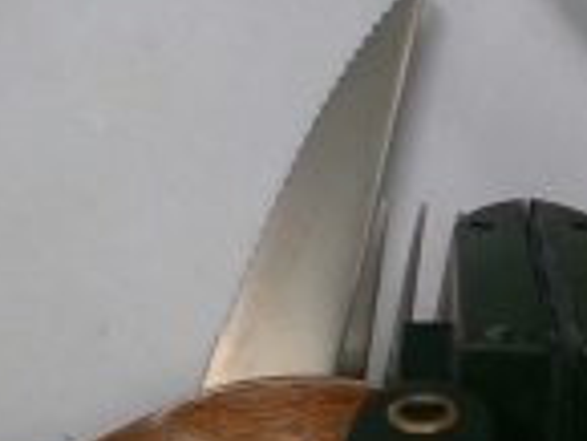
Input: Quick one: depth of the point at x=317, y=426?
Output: about 3.9 inches
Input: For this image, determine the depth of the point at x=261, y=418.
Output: about 3.9 inches
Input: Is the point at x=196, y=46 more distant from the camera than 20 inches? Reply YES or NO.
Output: NO
